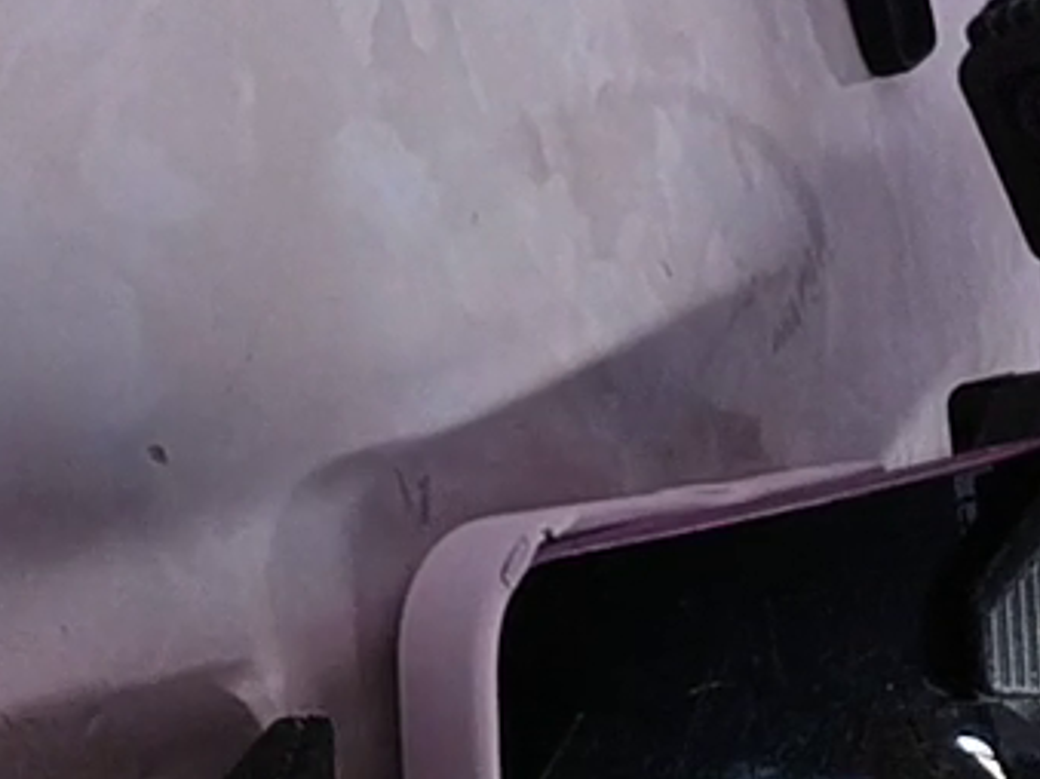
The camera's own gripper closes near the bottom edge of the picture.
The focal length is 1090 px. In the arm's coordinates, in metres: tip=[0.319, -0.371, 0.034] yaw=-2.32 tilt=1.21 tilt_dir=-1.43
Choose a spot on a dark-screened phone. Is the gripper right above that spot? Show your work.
Dark-screened phone: pixel (679, 719)
Going straight down, the gripper lands at: (515, 758)
Offset right in the picture ≈ 0.021 m
Offset up in the picture ≈ 0.003 m
Picture right, in the arm's axes = (cos(yaw), sin(yaw)) = (cos(-2.32), sin(-2.32)) = (-0.681, -0.732)
Picture up, in the arm's axes = (-sin(yaw), cos(yaw)) = (0.732, -0.681)
Move = offset right * picture right + offset up * picture up = 0.021 * (-0.681, -0.732) + 0.003 * (0.732, -0.681) = (-0.012, -0.017) m
New position = tip + move = (0.319, -0.371) + (-0.012, -0.017) = (0.307, -0.388) m
Distance to move = sqrt((-0.012)^2 + (-0.017)^2) = 0.021 m
Lined up (within 0.02 m)? 0.021 >= 0.02, so no
